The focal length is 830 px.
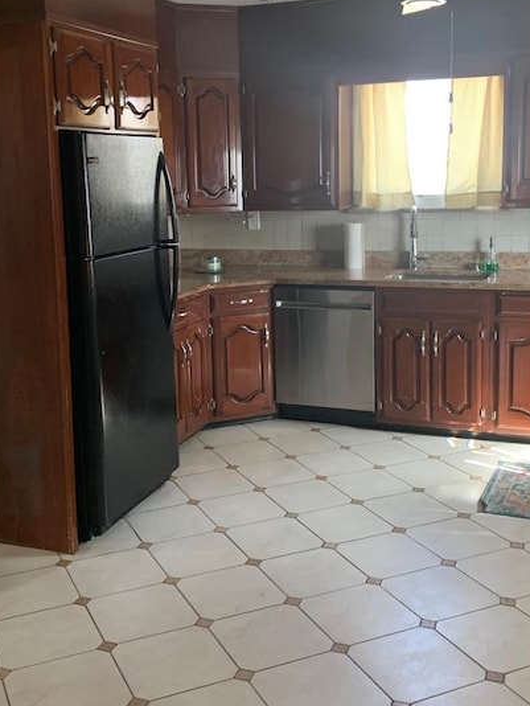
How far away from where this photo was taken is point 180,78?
4.77 meters

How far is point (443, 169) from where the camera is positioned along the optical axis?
495 cm

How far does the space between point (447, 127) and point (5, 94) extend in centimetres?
276

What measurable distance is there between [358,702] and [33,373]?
172cm

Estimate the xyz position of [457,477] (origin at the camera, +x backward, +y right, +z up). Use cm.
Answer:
(-419, 95, -61)

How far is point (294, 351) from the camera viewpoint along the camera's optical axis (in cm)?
493

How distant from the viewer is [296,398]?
501 centimetres

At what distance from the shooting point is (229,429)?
4.97 metres

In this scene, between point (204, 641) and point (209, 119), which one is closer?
point (204, 641)

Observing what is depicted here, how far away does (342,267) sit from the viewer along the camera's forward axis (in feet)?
17.0

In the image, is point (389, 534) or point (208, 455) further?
point (208, 455)

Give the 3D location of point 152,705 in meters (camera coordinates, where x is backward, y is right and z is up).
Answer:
(-2.53, -0.33, -1.04)

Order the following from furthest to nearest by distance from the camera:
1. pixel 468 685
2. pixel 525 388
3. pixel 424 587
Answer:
pixel 525 388, pixel 424 587, pixel 468 685

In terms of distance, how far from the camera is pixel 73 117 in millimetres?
3197

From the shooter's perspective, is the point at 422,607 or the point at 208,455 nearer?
the point at 422,607

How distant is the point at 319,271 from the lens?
5073mm

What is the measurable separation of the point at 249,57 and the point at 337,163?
83cm

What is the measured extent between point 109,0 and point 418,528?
2602mm

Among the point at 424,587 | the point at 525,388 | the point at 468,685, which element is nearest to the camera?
the point at 468,685

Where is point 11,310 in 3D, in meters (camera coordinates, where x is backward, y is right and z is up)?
(-3.29, -1.01, 0.17)

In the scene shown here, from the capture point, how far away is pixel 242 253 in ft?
18.0

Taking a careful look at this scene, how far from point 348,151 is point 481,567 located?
9.01ft

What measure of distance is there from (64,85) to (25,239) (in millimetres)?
612
